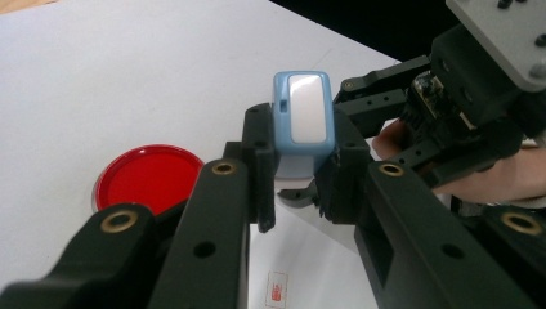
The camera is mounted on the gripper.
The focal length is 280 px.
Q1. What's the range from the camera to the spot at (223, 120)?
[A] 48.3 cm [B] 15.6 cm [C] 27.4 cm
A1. [C] 27.4 cm

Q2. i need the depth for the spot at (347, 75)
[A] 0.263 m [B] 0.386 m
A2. [B] 0.386 m

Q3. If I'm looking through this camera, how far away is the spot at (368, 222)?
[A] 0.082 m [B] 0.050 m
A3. [A] 0.082 m

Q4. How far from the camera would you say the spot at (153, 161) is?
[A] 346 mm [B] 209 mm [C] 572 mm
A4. [B] 209 mm

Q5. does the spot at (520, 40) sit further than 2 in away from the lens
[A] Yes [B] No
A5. [A] Yes

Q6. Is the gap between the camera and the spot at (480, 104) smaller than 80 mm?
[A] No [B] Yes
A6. [A] No

